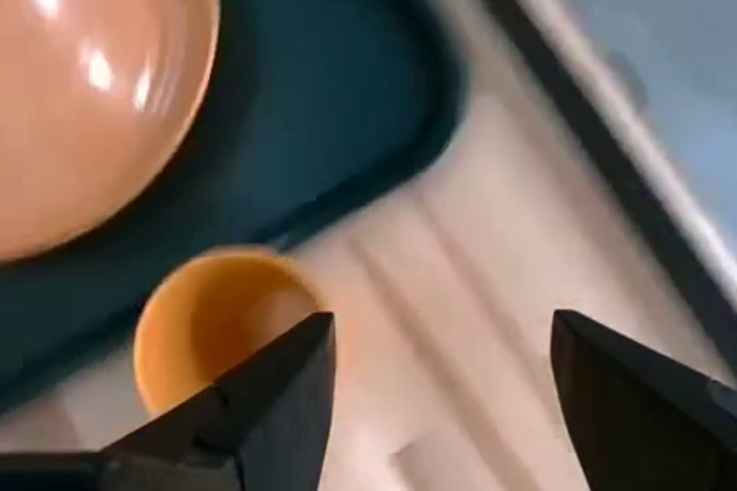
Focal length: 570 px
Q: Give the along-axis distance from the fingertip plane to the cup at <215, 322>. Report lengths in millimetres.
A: 172 mm more.
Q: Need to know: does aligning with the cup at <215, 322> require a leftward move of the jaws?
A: yes
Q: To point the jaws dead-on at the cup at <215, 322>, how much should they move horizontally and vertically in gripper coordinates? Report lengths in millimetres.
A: You'd move 107 mm to the left and 93 mm down.
